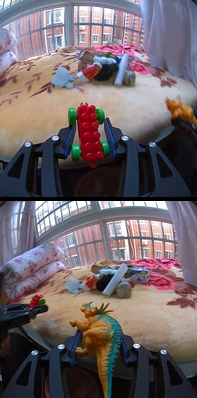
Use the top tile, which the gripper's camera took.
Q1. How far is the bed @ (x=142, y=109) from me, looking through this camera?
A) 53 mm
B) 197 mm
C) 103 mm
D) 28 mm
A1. B

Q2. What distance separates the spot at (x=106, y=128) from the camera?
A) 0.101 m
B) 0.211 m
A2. A

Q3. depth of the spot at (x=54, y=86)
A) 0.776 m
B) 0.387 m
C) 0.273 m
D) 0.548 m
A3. C

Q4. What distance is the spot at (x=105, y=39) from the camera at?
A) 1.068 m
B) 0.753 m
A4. B

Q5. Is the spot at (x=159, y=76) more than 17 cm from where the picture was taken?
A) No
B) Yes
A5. B

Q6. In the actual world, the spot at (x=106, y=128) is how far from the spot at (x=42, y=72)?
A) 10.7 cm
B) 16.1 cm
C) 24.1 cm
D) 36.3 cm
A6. D

